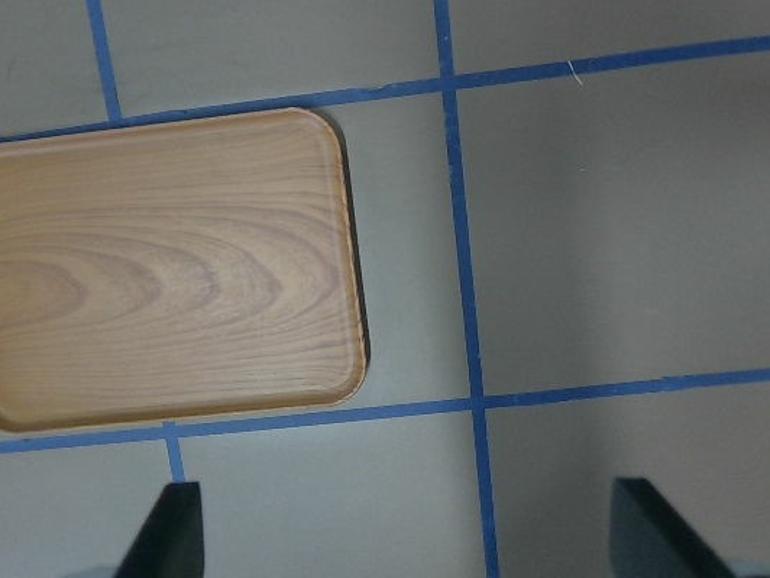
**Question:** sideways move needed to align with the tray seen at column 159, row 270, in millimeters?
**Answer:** Left 159 millimeters

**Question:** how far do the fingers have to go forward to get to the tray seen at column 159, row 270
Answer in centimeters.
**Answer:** 34.8 centimeters

